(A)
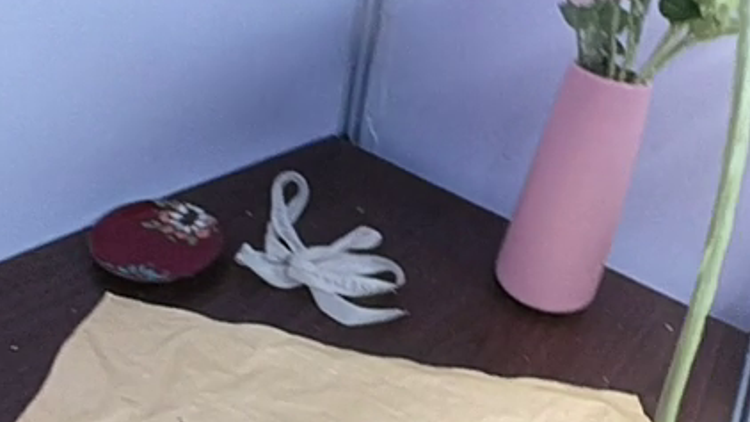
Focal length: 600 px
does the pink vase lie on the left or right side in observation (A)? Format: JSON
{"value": "right"}
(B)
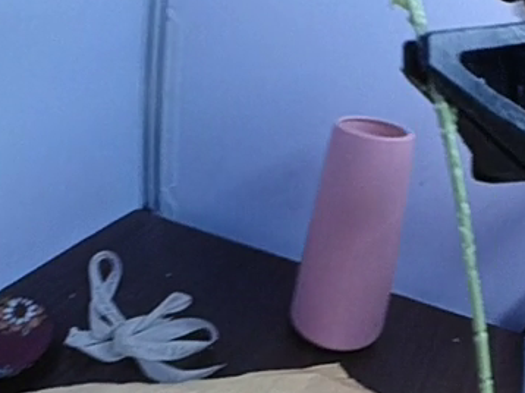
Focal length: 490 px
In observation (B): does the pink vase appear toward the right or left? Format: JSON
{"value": "right"}
